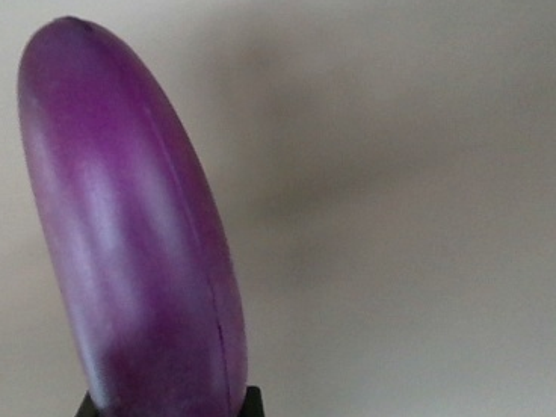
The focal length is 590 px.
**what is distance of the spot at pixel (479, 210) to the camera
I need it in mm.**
309

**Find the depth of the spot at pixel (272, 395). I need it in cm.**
34.8

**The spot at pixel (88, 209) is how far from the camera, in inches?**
4.1

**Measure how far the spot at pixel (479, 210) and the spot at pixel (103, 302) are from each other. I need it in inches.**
9.5

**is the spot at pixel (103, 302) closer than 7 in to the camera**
yes

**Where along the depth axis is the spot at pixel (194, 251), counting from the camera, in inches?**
4.4

